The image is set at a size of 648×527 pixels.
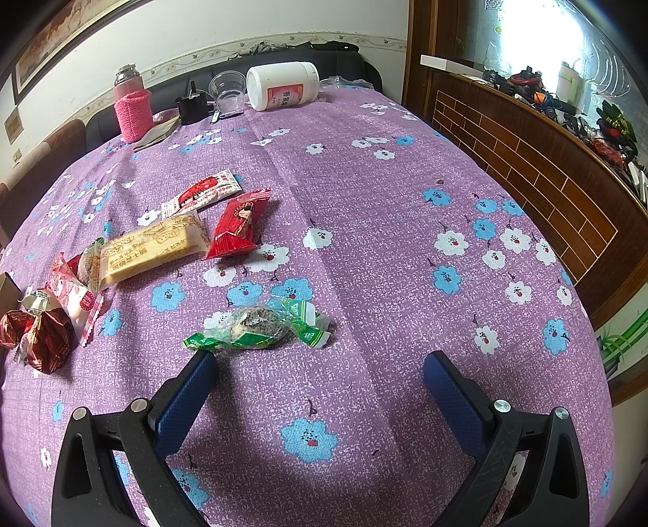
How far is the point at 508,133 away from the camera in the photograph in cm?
50.6

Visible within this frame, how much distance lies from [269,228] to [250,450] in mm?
137

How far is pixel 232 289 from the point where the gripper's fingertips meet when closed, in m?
0.061

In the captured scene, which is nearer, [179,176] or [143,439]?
[143,439]

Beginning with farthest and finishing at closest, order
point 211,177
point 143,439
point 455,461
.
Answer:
point 211,177, point 455,461, point 143,439

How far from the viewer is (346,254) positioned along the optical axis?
0.150 meters

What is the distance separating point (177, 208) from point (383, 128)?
25.0 centimetres

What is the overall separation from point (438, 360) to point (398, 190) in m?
0.146

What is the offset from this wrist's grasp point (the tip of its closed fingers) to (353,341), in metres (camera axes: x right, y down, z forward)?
(0.015, -0.007, -0.012)

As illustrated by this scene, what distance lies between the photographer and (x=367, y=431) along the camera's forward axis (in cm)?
9.2

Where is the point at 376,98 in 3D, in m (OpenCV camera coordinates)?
(0.105, -0.342, 0.369)

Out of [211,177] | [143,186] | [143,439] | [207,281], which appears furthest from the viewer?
[143,186]

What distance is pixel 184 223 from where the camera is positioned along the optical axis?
153mm

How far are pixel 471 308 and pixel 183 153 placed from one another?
356 millimetres

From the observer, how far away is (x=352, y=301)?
131mm

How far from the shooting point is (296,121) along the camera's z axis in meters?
0.293

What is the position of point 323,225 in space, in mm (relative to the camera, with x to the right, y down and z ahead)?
(2, -37, 165)

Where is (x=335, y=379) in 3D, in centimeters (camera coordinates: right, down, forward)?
(0.7, 4.5, 10.7)

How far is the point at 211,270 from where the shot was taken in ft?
0.480

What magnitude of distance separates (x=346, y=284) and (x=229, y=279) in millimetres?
69

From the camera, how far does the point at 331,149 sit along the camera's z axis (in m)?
0.230

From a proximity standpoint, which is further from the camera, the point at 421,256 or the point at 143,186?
the point at 143,186

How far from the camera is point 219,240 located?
0.456 feet

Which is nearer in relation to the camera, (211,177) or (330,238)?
(330,238)

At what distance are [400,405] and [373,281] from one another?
6.9 cm

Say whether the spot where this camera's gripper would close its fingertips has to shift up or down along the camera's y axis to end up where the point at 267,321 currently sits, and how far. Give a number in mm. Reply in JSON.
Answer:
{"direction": "up", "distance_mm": 18}

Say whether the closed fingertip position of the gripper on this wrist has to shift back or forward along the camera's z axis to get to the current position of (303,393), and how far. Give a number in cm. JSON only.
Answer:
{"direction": "back", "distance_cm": 2.6}
